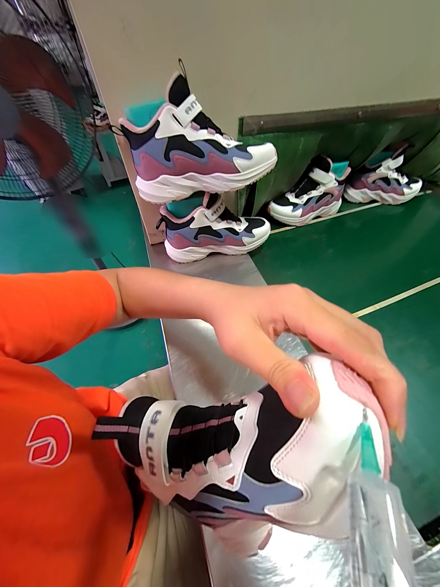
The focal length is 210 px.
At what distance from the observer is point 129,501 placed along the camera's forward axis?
0.26 metres

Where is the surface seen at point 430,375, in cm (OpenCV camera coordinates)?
(38.5, 15.1, 38.4)

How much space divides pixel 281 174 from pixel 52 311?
0.54 meters

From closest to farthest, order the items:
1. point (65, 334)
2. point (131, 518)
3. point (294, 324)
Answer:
point (294, 324) < point (65, 334) < point (131, 518)

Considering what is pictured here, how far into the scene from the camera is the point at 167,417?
17.5cm

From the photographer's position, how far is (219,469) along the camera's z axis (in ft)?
0.45

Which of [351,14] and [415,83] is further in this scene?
[415,83]

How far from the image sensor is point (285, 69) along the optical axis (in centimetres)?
37.6

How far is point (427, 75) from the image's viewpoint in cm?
48.3

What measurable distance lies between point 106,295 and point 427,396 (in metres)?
0.54

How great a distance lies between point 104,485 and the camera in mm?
223

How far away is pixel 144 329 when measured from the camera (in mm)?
1229

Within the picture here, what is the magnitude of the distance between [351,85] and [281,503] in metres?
0.73

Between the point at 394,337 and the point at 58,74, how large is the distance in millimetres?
985

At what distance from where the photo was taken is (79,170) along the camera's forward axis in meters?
0.67

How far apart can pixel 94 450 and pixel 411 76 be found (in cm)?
91.4

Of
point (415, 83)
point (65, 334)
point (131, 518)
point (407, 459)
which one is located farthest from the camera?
point (415, 83)

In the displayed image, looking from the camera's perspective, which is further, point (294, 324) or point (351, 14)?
point (351, 14)

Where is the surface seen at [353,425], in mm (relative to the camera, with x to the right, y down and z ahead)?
(62, 61, 97)

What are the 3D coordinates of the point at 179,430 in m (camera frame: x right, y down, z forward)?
(-0.032, 0.109, 0.167)

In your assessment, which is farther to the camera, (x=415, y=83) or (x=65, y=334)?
(x=415, y=83)

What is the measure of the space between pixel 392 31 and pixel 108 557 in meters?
0.87

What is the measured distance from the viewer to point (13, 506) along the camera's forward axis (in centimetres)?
14.8
